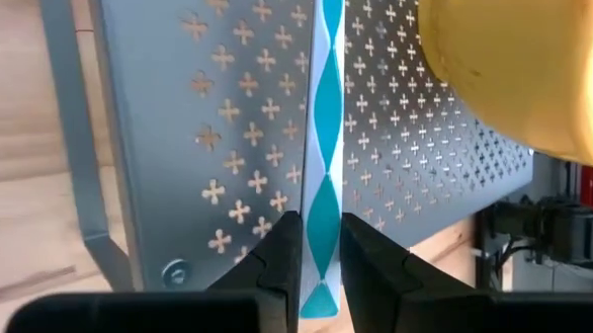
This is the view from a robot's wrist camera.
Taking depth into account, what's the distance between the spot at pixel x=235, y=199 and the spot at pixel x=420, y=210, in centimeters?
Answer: Approx. 11.1 cm.
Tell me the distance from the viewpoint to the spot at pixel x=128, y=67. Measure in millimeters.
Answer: Approx. 81 mm.
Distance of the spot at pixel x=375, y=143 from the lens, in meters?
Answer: Approx. 0.147 m.
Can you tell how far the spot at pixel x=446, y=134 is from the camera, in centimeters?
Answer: Approx. 18.5 cm.
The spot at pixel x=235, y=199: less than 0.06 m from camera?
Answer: No.
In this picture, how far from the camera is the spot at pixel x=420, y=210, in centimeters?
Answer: Approx. 17.3 cm.
